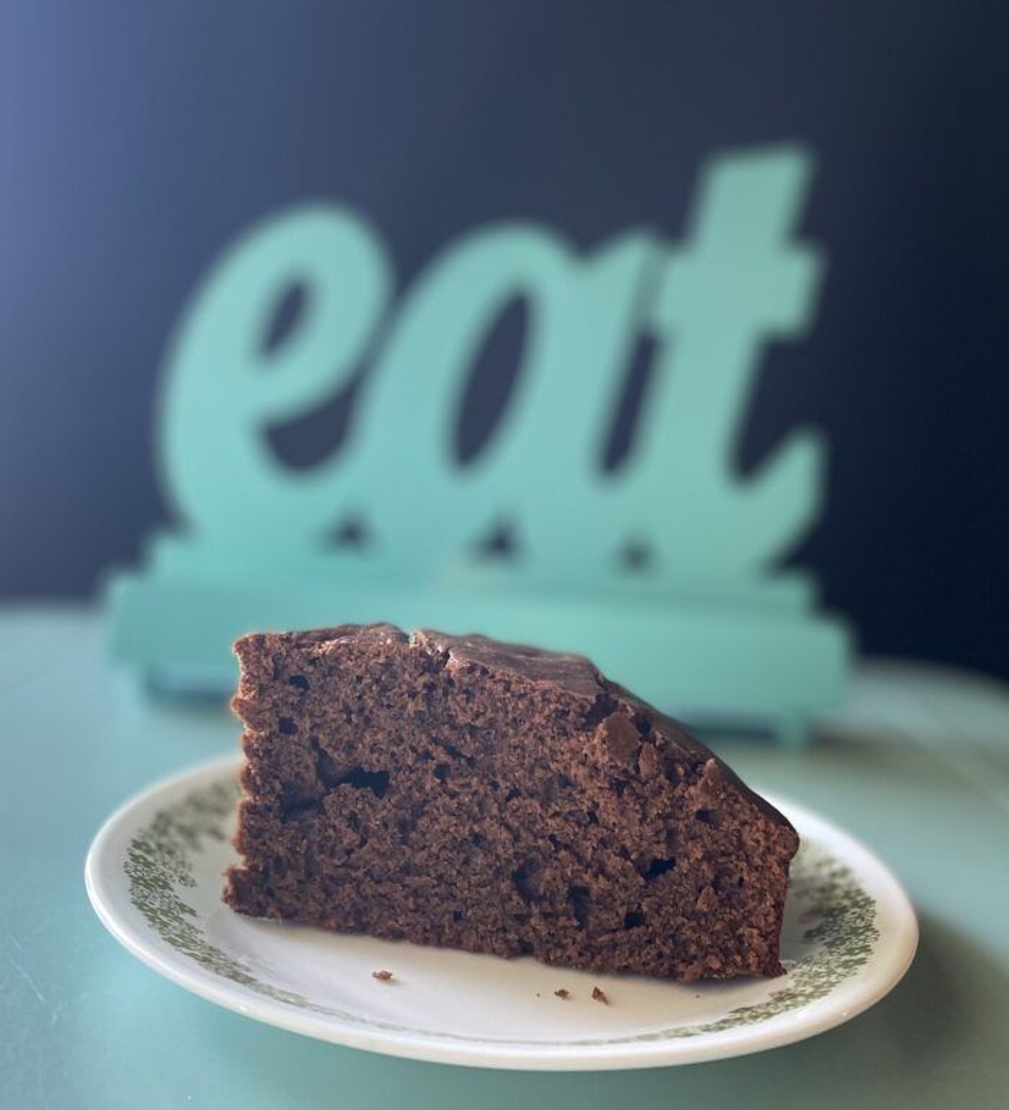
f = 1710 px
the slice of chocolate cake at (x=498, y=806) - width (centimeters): 6.3
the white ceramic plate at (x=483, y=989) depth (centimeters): 33.7
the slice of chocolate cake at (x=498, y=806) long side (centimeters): 11.7
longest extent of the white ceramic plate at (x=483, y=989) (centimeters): 15.3
